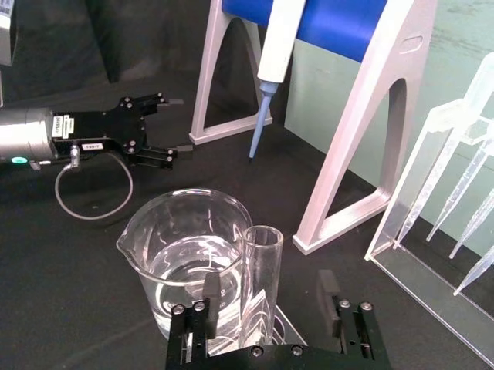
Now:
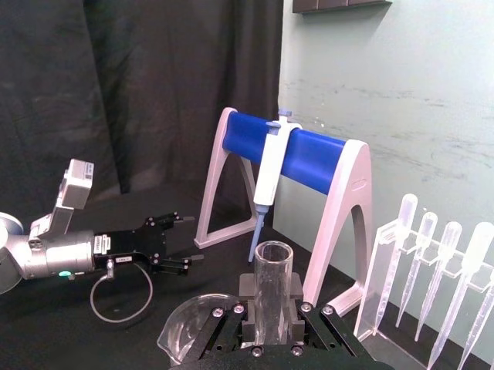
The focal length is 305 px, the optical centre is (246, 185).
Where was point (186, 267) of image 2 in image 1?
[170, 158]
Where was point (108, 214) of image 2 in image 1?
[93, 105]
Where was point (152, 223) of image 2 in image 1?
[129, 105]
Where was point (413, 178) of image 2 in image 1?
[464, 70]
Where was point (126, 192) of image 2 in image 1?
[114, 81]
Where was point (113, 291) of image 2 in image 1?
[92, 187]
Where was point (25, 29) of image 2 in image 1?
out of view
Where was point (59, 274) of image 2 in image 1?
[12, 160]
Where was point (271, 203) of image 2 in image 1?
[281, 79]
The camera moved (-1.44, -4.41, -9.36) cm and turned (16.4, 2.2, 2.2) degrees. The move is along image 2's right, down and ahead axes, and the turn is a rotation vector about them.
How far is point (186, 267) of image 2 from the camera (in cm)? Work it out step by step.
In image 1: (170, 158)
Lens distortion: small
Without the rotation = (170, 158) rotated by (-16.4, -2.2, -2.2) degrees = (157, 250)
Shift in x = 157 - 186 = -29 px
Pixels from centre = 157 - 246 = -89 px
Depth = (focal length * move right - pixels from centre * move ahead) / shift = (305 * (-1.44) - (-89) * (-9.36)) / (-29) = (-439.2 - 833.04) / (-29) = -1272.24 / (-29) = 43.9 cm
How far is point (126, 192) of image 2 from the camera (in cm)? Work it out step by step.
In image 1: (114, 81)
Lens distortion: small
Without the rotation = (114, 81) rotated by (-16.4, -2.2, -2.2) degrees = (105, 176)
Shift in x = 105 - 126 = -21 px
Pixels from centre = 105 - 246 = -141 px
Depth = (focal length * move right - pixels from centre * move ahead) / shift = (305 * (-1.44) - (-141) * (-9.36)) / (-21) = (-439.2 - 1319.76) / (-21) = -1758.96 / (-21) = 83.8 cm
